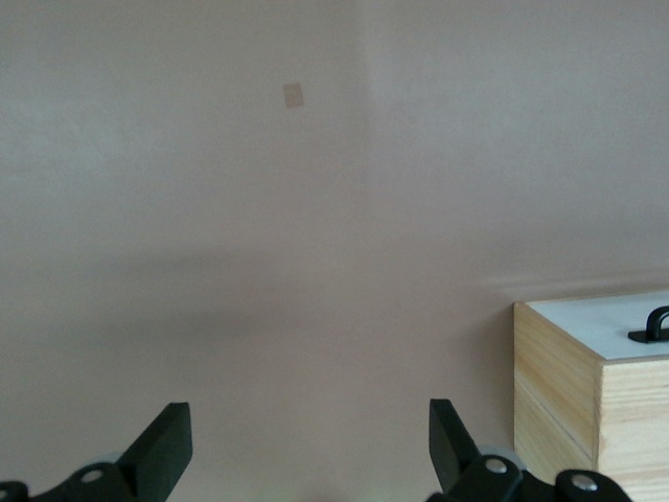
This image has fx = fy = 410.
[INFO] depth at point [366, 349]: 609 mm
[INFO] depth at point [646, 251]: 583 mm
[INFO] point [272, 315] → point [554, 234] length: 424 mm
